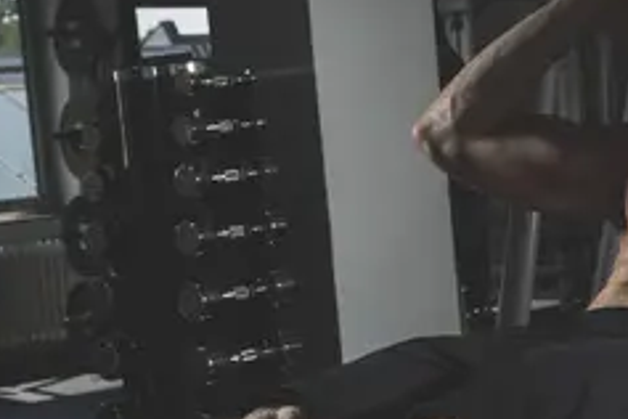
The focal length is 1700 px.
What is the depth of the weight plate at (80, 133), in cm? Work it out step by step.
Edge pixels: (79, 97), (79, 179)
Physical size: about 13.9 cm
Size in the image = 179 - 97 = 82 px
Distance from the camera = focal length * physical size / size in the image = 1700 * 13.9 / 82 = 288.2 cm
